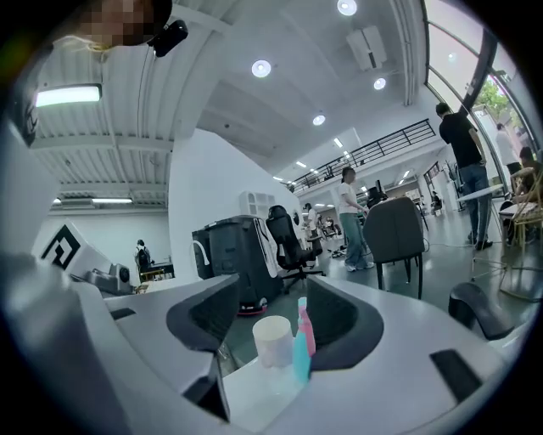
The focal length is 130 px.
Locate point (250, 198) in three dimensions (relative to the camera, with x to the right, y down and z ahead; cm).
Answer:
(-49.6, -37.7, 292.2)

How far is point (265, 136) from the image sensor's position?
5.893 metres

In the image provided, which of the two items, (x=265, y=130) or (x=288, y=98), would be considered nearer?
(x=288, y=98)

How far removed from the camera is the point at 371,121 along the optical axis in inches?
162.26

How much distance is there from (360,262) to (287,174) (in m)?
7.057

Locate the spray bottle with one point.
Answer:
(301, 341)

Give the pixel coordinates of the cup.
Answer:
(274,340)

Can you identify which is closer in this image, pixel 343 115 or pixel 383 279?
pixel 383 279

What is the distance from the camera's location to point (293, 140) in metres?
6.337

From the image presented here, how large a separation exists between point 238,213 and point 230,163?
1336mm

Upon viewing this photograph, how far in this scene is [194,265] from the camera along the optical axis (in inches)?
48.75

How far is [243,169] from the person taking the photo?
3.359 meters

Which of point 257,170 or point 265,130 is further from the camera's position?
point 265,130

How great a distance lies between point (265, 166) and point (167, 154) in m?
6.288

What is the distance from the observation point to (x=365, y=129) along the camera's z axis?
14.624 feet

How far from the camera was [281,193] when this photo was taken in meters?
4.302

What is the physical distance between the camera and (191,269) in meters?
1.216

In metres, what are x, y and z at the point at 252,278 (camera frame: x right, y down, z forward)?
(-0.198, 0.638, 1.200)

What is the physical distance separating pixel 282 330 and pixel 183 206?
159.2cm
